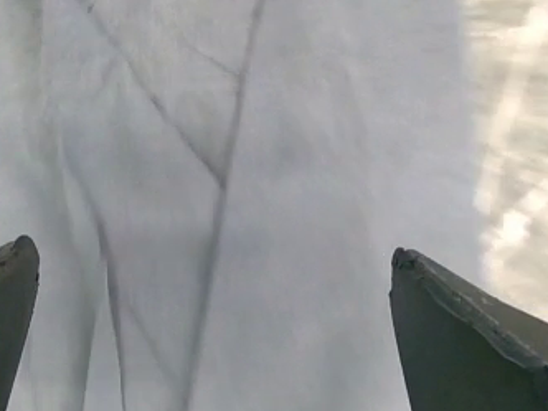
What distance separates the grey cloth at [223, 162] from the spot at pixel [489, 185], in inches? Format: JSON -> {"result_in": 6.3}
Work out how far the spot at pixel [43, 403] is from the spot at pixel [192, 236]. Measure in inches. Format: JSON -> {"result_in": 3.9}
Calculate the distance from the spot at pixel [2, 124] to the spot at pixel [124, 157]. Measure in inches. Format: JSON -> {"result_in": 2.1}
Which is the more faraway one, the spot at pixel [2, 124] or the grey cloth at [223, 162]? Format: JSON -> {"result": "grey cloth at [223, 162]"}
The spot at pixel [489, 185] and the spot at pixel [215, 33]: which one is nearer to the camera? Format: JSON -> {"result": "spot at pixel [215, 33]"}
